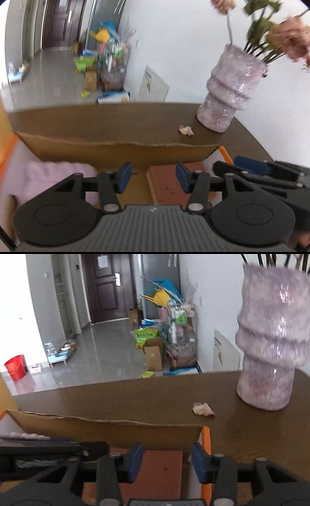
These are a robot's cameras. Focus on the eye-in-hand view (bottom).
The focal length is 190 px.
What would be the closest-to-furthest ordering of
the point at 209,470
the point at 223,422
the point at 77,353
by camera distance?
the point at 209,470 → the point at 223,422 → the point at 77,353

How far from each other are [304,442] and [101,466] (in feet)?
0.977

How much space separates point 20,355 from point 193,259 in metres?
2.587

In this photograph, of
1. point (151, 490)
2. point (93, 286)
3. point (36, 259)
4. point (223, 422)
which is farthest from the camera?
point (93, 286)

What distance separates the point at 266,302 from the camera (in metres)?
0.217

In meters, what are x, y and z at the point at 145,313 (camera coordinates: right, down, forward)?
(-0.147, -0.965, 2.729)

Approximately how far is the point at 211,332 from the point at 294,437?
1.201 meters

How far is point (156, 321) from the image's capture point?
2.623m

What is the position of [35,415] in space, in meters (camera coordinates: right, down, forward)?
(-0.177, 0.046, 0.244)

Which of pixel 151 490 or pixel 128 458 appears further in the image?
pixel 151 490

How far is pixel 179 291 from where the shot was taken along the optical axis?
247.5cm

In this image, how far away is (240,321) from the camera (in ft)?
0.909

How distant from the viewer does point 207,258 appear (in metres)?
1.184

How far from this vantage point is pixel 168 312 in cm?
189.3

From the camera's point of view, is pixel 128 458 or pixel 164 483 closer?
pixel 128 458

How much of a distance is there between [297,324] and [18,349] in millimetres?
3083

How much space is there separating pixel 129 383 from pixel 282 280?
344 millimetres

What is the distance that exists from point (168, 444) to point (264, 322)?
205 millimetres

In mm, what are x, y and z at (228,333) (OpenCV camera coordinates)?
(405, -265, 1013)

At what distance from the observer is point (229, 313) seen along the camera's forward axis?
0.979 meters

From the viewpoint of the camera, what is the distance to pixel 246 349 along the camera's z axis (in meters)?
0.275

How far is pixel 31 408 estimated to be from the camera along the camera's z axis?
374 millimetres

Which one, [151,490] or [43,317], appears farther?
[43,317]
